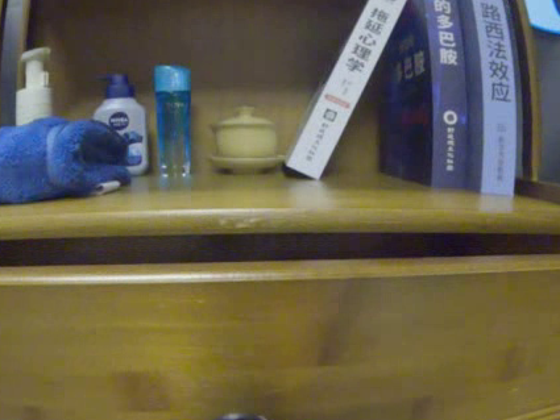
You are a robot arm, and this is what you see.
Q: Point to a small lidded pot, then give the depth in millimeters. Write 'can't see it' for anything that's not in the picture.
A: (245, 136), 443 mm
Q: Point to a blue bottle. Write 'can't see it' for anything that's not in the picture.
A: (174, 121)
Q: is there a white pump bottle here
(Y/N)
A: Y
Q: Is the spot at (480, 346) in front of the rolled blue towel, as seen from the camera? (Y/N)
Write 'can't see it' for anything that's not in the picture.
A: Y
